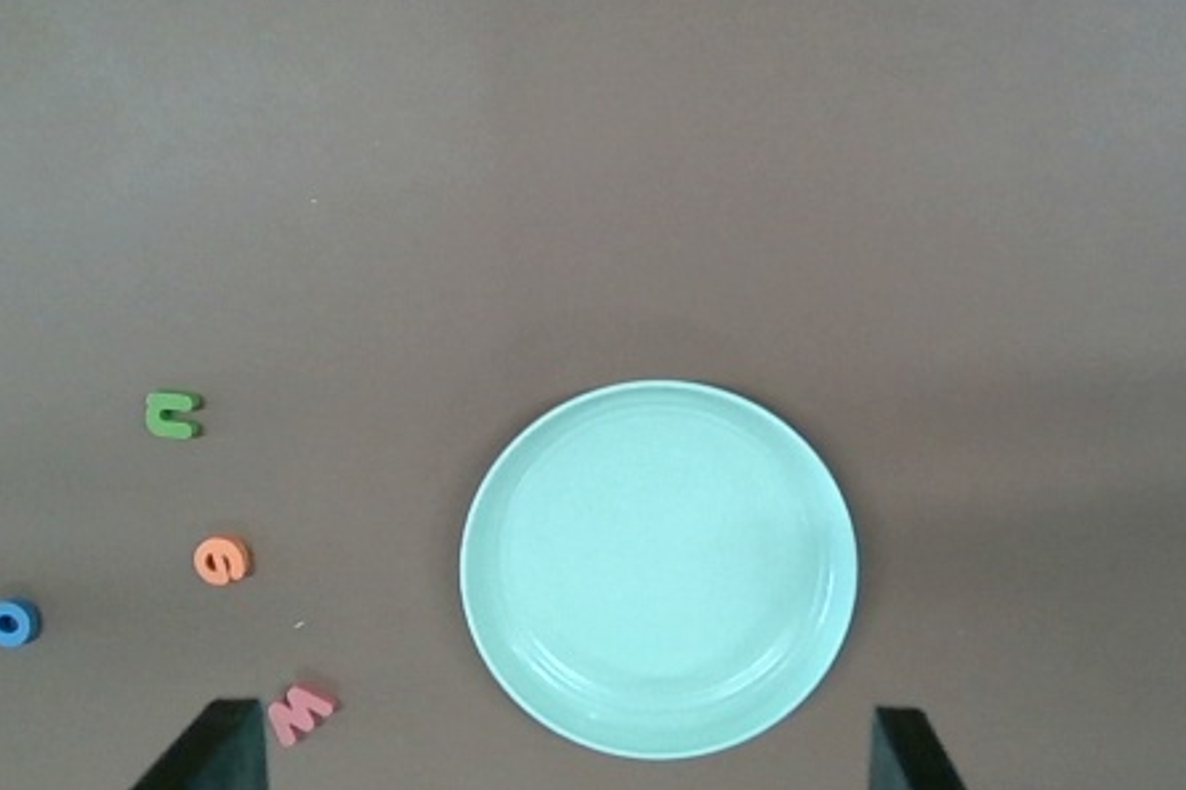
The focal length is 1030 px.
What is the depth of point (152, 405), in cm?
52.5
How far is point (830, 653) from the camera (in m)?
0.525
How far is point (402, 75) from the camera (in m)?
0.504
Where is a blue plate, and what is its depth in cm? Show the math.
Pixel: (658, 549)
Edge pixels: (461, 569), (854, 569)
Size in the image = 854 - 461 = 393 px
Actual size ≈ 19.8 cm
Depth = focal length × actual size / size in the image = 1030 × 19.8 / 393 = 51.9 cm
